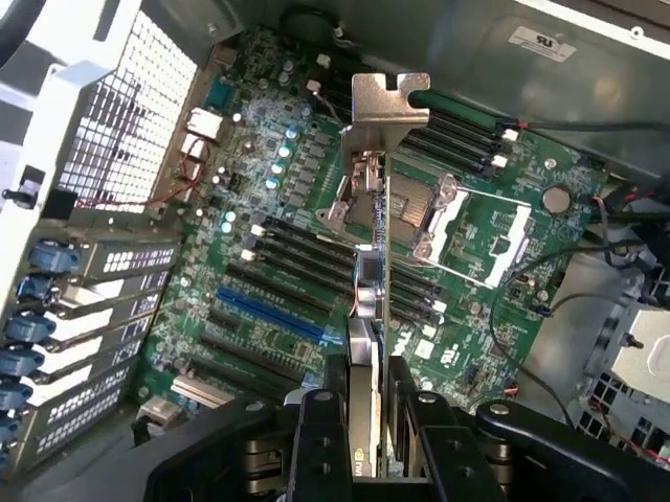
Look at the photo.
Is the surface at (76, 215) located more distant from the camera compared to the surface at (633, 409)? Answer yes or no. No.
Please estimate how far the surface at (633, 409) lies from the surface at (275, 98). 338 mm.
What's the depth to the surface at (275, 98)? 322 mm.
